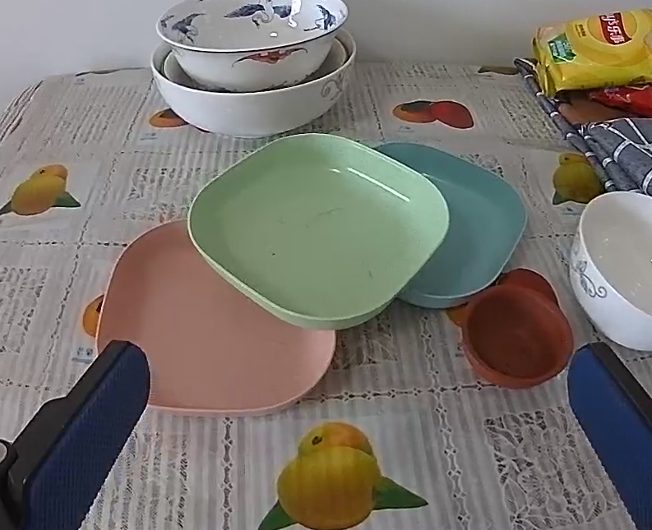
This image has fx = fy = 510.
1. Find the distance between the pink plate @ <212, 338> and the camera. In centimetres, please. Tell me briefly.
Along the camera's viewing axis, the pink plate @ <212, 338> is 30.5 centimeters out.
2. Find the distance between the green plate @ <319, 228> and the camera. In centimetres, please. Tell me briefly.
Along the camera's viewing axis, the green plate @ <319, 228> is 33.4 centimeters out.
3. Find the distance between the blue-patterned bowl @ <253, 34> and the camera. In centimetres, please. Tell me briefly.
Along the camera's viewing axis, the blue-patterned bowl @ <253, 34> is 49.8 centimeters out.
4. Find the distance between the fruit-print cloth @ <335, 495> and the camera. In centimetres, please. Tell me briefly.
Along the camera's viewing axis, the fruit-print cloth @ <335, 495> is 25.0 centimeters out.
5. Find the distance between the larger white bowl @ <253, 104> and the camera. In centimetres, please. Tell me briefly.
Along the camera's viewing axis, the larger white bowl @ <253, 104> is 38.8 centimeters out.
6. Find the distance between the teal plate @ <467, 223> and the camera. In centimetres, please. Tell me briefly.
Along the camera's viewing axis, the teal plate @ <467, 223> is 37.7 centimeters out.
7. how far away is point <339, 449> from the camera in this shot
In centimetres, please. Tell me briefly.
Relative to the camera, point <339, 449> sits at a depth of 26.8 centimeters.
